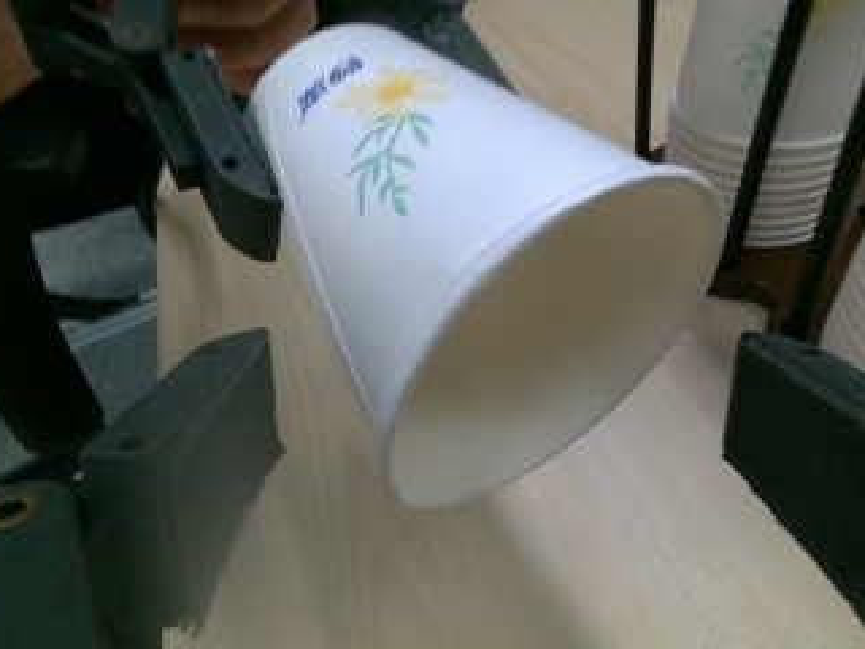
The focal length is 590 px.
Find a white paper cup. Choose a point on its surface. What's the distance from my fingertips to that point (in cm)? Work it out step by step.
Where the fingertips would meet: at (494, 358), depth ≈ 11.2 cm
White paper cup: at (501, 250), depth ≈ 6.0 cm
Ahead = object depth − fingertip depth = 6.0 − 11.2 = -5.2 cm
Right of the fingertips ≈ -0.3 cm
Down from the fingertips ≈ -1.4 cm
Total distance = √(ahead² + right² + down²) = √((-5.2)² + (-0.3)² + (-1.4)²) = 5.4 cm
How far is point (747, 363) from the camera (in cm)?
10.0
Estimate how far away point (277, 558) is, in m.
0.19
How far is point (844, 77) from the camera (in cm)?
18.3
